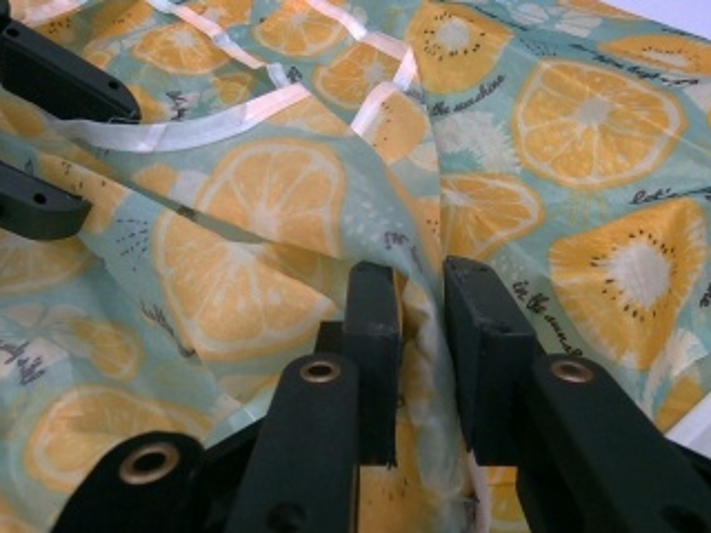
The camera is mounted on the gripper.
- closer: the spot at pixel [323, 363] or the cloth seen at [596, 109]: the spot at pixel [323, 363]
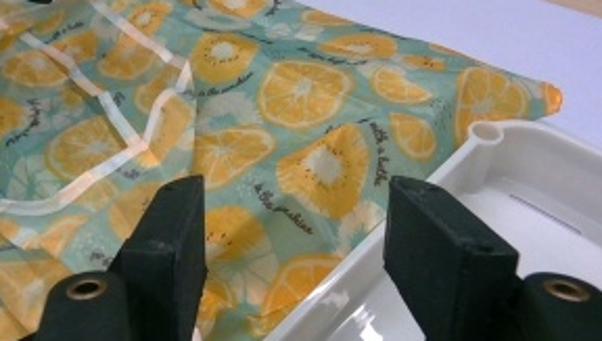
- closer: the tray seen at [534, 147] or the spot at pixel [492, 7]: the tray seen at [534, 147]
